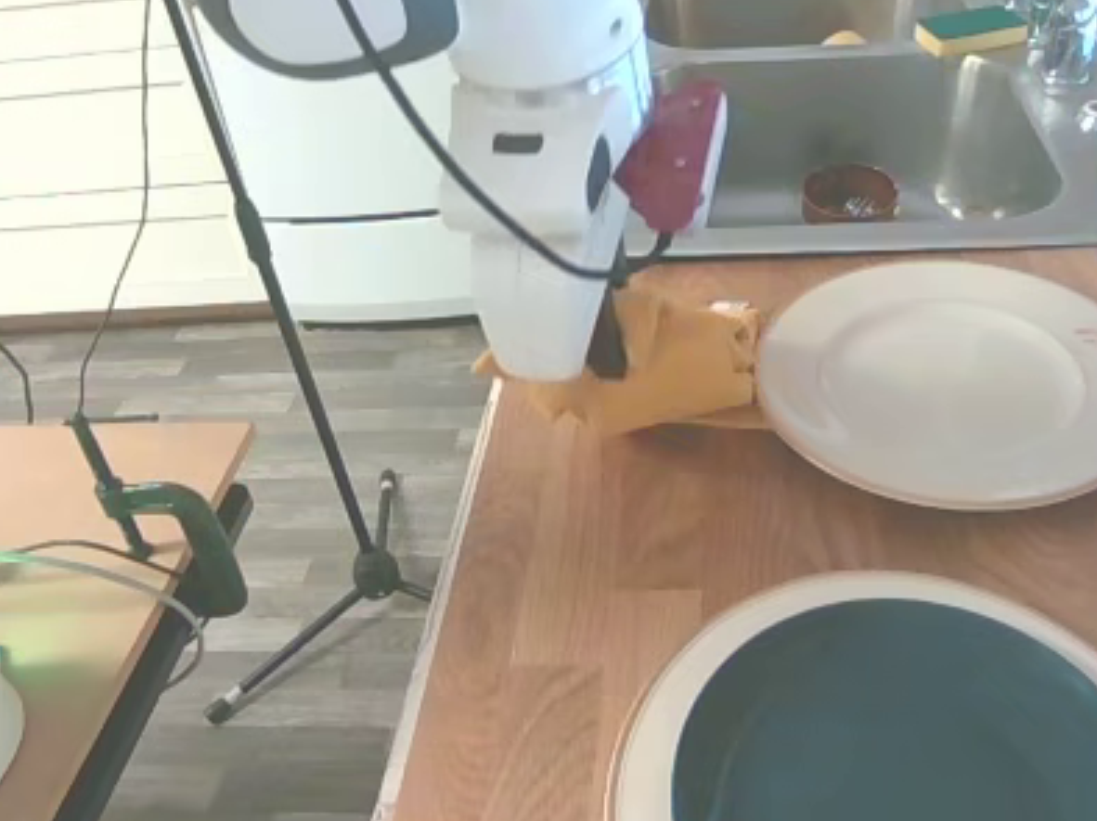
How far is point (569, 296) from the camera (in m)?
0.46
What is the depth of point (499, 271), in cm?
45.6
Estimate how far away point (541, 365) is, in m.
0.48
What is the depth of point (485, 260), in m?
0.46
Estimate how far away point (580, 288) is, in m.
0.49
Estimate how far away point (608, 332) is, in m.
0.59
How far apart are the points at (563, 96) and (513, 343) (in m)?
0.11
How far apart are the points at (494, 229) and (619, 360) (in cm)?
18.4
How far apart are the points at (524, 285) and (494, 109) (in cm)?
7.6
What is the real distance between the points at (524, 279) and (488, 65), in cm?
9.0
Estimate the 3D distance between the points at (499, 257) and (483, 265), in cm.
0.8
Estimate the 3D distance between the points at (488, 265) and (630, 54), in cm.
10.7
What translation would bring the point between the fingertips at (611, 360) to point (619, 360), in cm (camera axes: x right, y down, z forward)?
0.5, -0.2, -1.8
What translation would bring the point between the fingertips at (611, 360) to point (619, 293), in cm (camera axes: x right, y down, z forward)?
0.4, -4.0, -3.6
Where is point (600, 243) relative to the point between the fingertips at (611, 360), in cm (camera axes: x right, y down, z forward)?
-0.6, -6.7, -10.9
